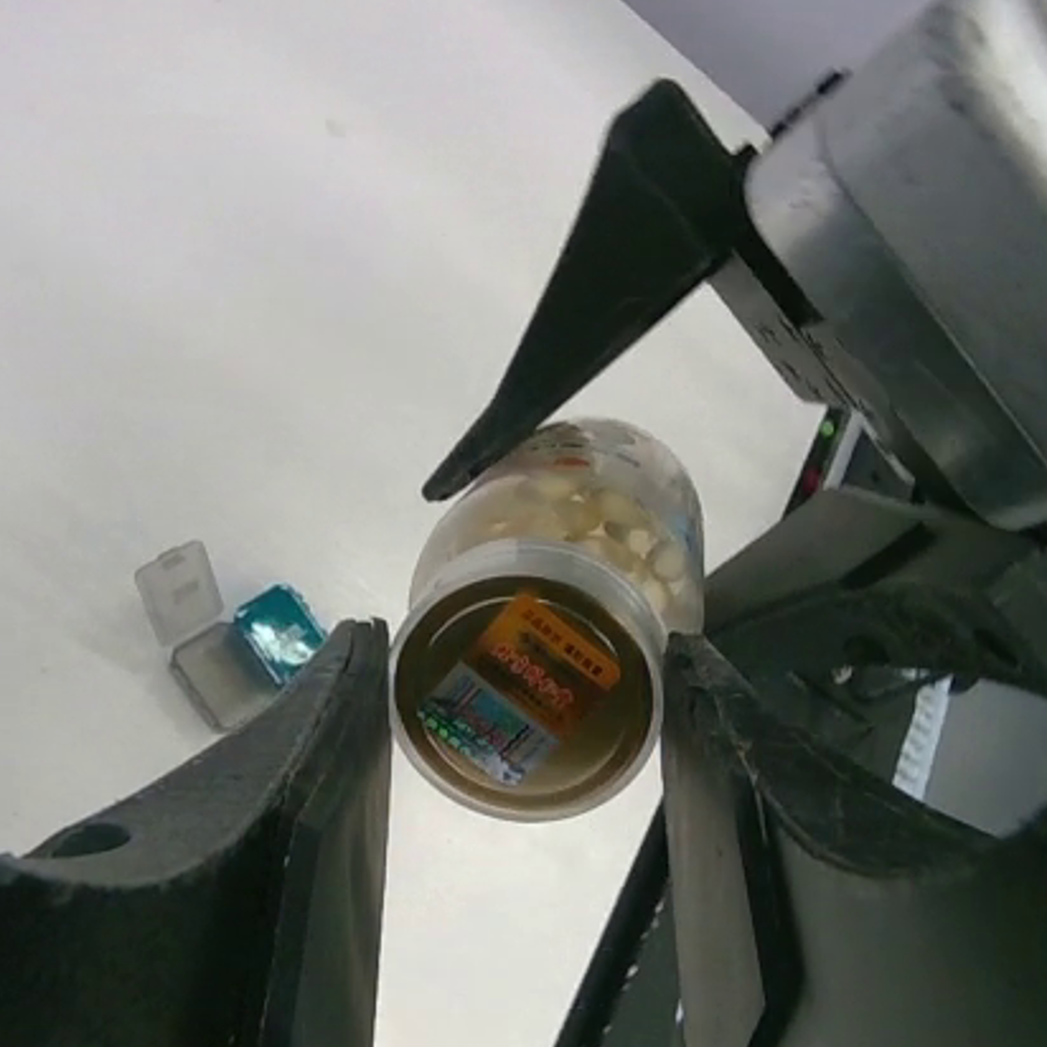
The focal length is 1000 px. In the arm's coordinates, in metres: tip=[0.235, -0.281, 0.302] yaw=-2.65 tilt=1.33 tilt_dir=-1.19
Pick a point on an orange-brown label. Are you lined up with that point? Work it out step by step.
Orange-brown label: pixel (529, 682)
Where the gripper would land if lowered straight down: (528, 648)
Offset right in the picture ~ -0.002 m
Offset up in the picture ~ -0.006 m
Picture right, in the arm's axes = (cos(yaw), sin(yaw)) = (cos(-2.65), sin(-2.65)) = (-0.882, -0.472)
Picture up, in the arm's axes = (-sin(yaw), cos(yaw)) = (0.472, -0.882)
Move = offset right * picture right + offset up * picture up = -0.002 * (-0.882, -0.472) + (-0.006) * (0.472, -0.882) = (-0.001, 0.006) m
Goal = tip + move = (0.235, -0.281) + (-0.001, 0.006) = (0.234, -0.275) m
Distance to move = sqrt((-0.001)**2 + 0.006**2) = 0.006 m
Lined up (within 0.02 m)? 0.006 < 0.02, so yes
